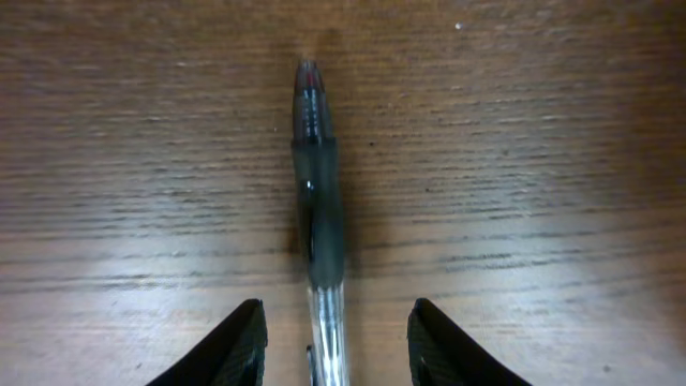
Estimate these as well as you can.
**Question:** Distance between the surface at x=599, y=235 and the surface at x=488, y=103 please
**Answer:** 5.4 cm.

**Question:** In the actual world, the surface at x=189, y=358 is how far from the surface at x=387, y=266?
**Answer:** 6.0 cm.

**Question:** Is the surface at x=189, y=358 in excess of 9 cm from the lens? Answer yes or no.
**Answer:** No.

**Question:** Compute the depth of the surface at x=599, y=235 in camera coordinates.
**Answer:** 10.0 cm.

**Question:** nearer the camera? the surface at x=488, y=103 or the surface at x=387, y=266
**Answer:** The surface at x=488, y=103.

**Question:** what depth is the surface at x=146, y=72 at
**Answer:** 8.1 cm.

